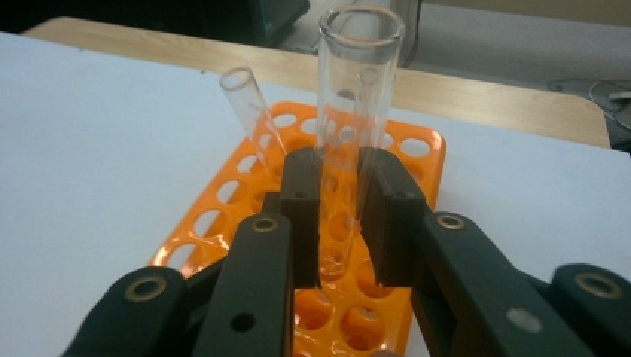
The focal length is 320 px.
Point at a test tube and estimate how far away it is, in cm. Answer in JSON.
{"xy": [237, 81], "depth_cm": 13.7}
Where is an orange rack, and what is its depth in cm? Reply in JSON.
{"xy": [351, 314], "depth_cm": 13.7}
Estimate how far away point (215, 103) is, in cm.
32.6
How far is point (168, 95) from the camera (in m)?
0.340
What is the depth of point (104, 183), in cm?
26.3
